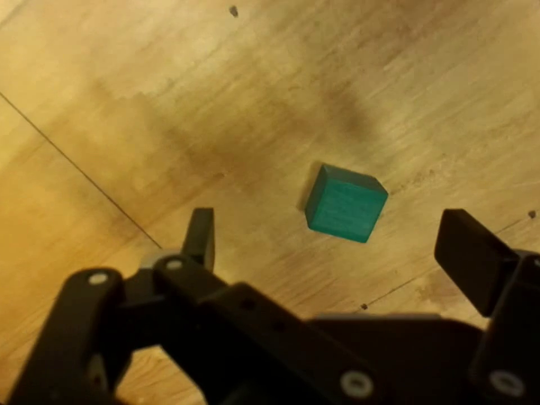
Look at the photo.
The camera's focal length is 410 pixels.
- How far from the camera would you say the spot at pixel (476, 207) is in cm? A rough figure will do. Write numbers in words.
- Twenty-eight centimetres
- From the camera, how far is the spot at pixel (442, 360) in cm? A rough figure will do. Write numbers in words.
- Eight centimetres
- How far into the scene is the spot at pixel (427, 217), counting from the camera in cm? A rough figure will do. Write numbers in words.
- Twenty-eight centimetres
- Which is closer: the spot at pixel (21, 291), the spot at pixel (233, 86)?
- The spot at pixel (233, 86)
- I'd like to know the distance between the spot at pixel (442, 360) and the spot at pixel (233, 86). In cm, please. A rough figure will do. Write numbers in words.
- Twenty centimetres
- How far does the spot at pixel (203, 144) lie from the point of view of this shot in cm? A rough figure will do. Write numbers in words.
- Twenty-six centimetres
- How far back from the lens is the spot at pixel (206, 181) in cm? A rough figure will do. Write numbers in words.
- Twenty-seven centimetres
